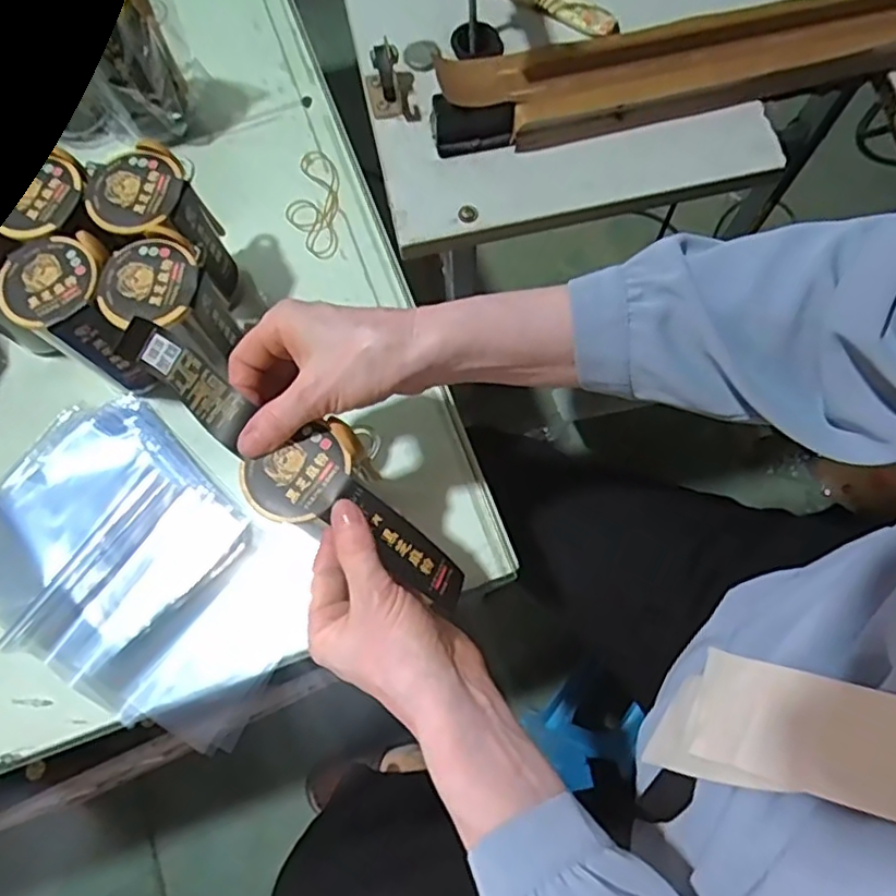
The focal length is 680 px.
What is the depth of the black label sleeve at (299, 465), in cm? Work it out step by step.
Edge pixels: (129, 323), (454, 607)
True span ~ 26.9 cm
Apparent span = sqrt((454 - 129)**2 + (607 - 323)**2) = 432 px
Depth = focal length * true span / apparent span = 680 * 26.9 / 432 = 42.3 cm
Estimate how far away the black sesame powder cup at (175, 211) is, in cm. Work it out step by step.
Edge pixels: (84, 190), (238, 275)
True span ~ 13.6 cm
Apparent span = sqrt((238 - 84)**2 + (275 - 190)**2) = 176 px
Depth = focal length * true span / apparent span = 680 * 13.6 / 176 = 52.5 cm
